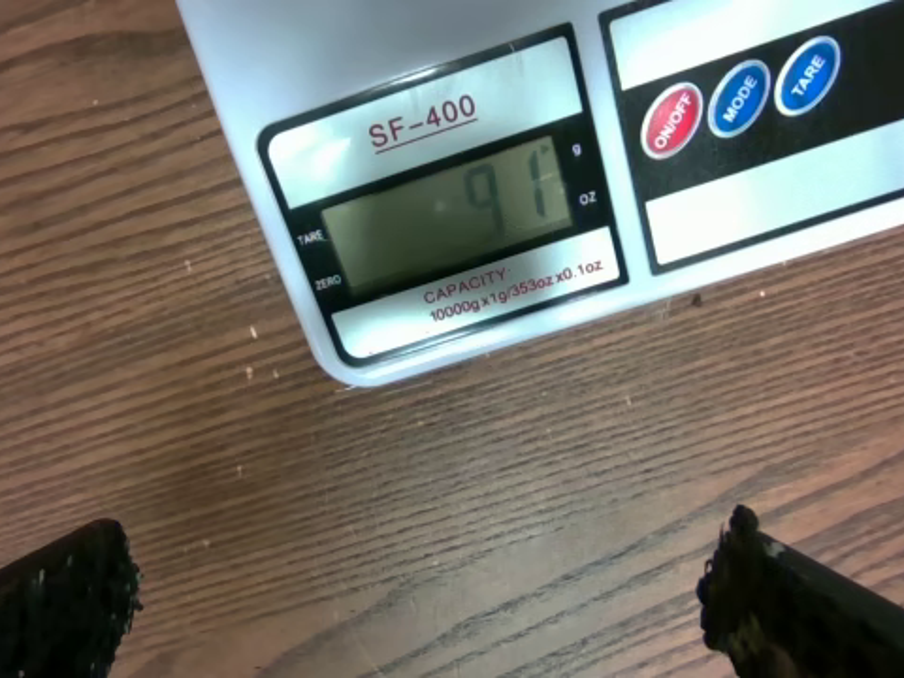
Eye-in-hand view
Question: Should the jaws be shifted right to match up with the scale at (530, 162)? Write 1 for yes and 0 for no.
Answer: 1

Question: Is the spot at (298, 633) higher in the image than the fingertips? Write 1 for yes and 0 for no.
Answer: 0

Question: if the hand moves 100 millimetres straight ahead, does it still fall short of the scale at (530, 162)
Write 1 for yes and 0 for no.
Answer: 0

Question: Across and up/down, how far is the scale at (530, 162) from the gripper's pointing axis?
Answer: 21 millimetres to the right / 49 millimetres up

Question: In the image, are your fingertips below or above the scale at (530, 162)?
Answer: below

